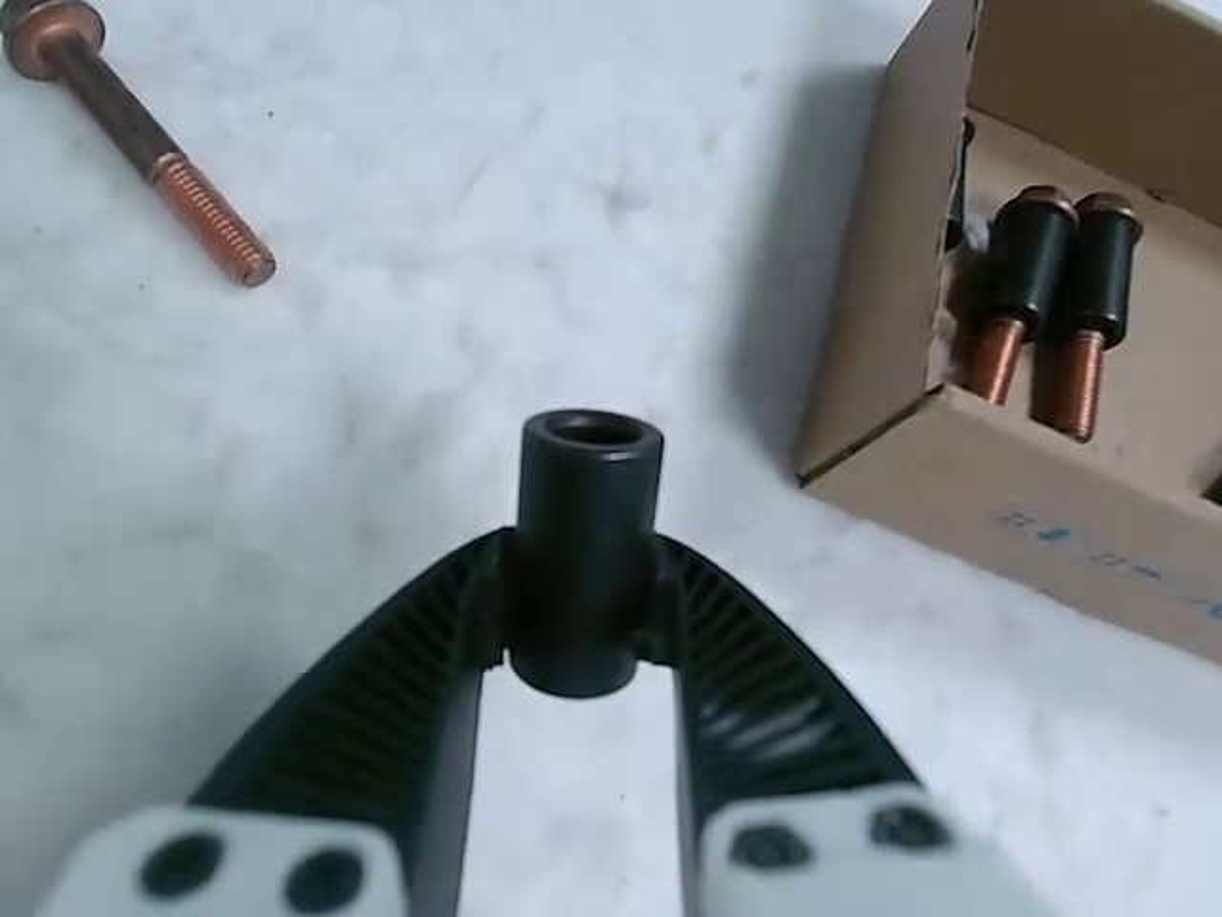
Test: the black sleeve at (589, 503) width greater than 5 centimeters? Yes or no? No.
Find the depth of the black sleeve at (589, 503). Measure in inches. Roughly 4.5 inches.
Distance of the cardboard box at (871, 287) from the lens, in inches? Roughly 7.7 inches.
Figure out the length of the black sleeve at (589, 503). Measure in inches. Roughly 1.6 inches.
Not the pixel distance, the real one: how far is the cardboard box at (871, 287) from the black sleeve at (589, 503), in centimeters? Roughly 11.0 centimeters.
